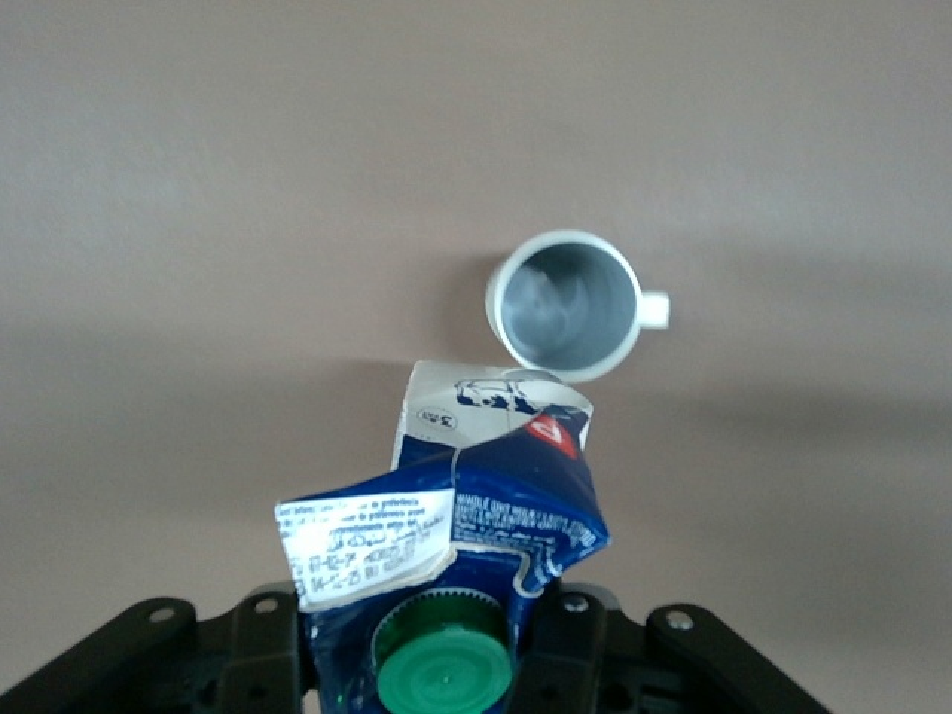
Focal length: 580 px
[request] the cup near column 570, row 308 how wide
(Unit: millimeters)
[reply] Close to 83 millimeters.
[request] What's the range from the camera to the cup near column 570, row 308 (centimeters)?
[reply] About 40.9 centimeters from the camera.
